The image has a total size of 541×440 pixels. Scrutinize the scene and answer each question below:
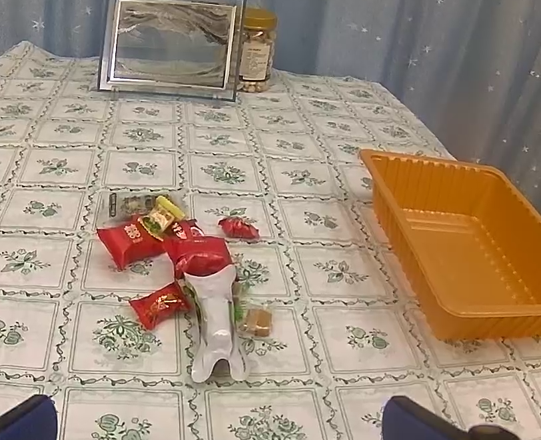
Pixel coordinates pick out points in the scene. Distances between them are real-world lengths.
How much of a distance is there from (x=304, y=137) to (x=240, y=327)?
0.388 m

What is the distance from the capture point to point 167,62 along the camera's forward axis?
0.744m

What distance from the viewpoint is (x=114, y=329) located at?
37.1 cm

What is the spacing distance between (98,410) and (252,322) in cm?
14.2

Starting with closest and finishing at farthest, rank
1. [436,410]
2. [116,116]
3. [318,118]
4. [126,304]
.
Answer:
[436,410] < [126,304] < [116,116] < [318,118]

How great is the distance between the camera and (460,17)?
1058mm

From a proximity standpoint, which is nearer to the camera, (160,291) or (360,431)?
(360,431)

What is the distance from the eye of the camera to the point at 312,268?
0.481 metres

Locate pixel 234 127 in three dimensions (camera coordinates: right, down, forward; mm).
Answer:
(-50, -133, 707)

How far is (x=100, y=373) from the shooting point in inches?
13.18

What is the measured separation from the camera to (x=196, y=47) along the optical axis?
74.3 cm

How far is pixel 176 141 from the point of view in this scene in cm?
64.2

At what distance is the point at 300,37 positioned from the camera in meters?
1.031

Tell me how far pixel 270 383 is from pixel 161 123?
1.452ft

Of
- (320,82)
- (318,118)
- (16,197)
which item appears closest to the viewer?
(16,197)

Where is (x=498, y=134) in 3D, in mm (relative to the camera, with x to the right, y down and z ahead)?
(626, -246, 1253)

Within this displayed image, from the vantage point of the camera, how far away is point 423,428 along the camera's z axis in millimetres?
105

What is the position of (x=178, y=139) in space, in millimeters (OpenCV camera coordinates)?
(-120, -108, 647)

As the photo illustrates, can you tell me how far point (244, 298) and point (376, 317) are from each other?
120 mm

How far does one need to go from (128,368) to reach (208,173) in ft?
0.977

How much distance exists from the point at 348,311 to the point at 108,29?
0.564 metres

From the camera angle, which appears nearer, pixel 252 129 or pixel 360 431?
pixel 360 431

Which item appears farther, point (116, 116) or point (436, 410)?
point (116, 116)
